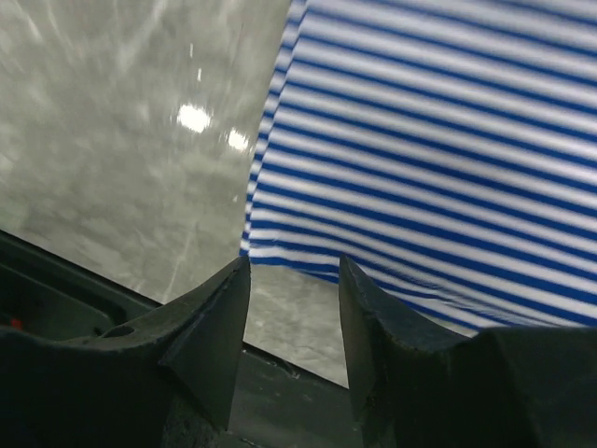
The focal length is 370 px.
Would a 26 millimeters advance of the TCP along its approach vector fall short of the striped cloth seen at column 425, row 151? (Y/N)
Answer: Y
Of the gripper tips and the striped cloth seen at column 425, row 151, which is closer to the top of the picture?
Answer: the striped cloth seen at column 425, row 151
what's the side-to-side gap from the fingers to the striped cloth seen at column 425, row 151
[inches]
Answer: 2.3 to the right
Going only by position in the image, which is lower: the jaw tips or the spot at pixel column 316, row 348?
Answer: the spot at pixel column 316, row 348
